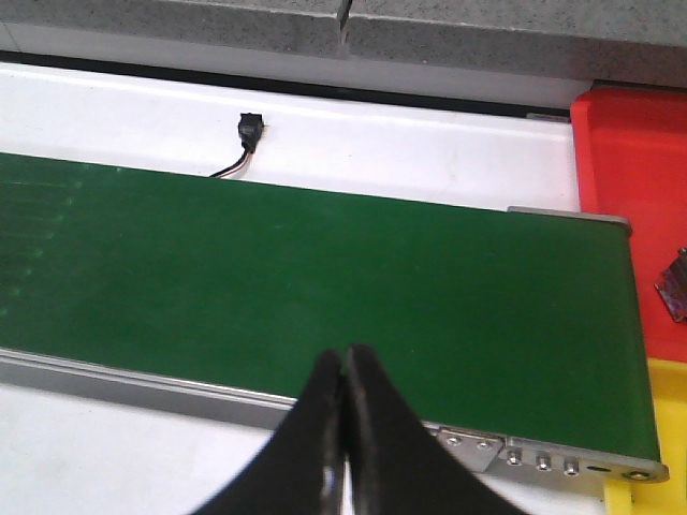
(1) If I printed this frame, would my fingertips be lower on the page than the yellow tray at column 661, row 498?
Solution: No.
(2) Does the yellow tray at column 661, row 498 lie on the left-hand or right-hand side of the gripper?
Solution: Right, that's it.
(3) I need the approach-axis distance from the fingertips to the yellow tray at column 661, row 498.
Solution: Around 147 millimetres forward.
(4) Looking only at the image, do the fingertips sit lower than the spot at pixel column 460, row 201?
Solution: Yes.
